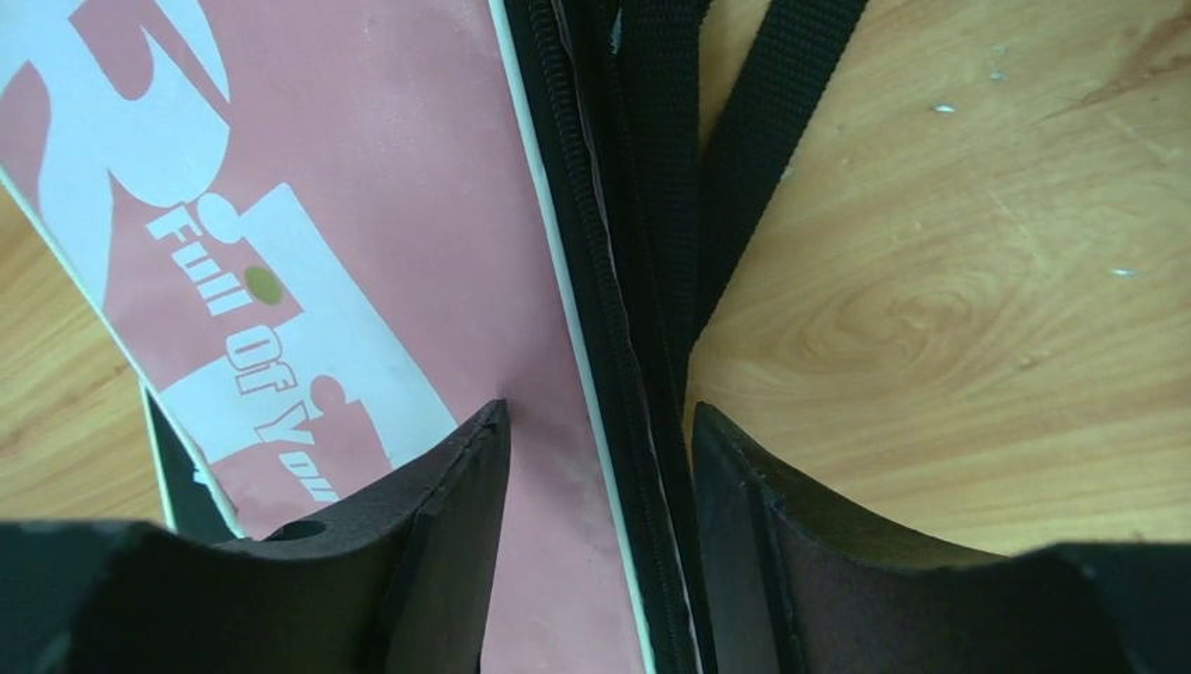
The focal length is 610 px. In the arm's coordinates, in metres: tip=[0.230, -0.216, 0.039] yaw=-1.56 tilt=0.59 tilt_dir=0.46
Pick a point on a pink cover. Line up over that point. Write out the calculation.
Pink cover: at (261, 150)
Where the gripper would land: (600, 413)
Gap right in the image ≈ -0.080 m
Gap up in the image ≈ 0.060 m
Image right, in the arm's axes = (cos(yaw), sin(yaw)) = (cos(-1.56), sin(-1.56)) = (0.011, -1.000)
Image up, in the arm's axes = (-sin(yaw), cos(yaw)) = (1.000, 0.011)
Move = gap right · image right + gap up · image up = -0.080 · (0.011, -1.000) + 0.060 · (1.000, 0.011) = (0.059, 0.081) m
New position = tip + move = (0.230, -0.216) + (0.059, 0.081) = (0.289, -0.135) m
Length of the move = √(0.059² + 0.081²) = 0.100 m
Lined up already (within 0.02 m)? 0.100 ≥ 0.02, so no
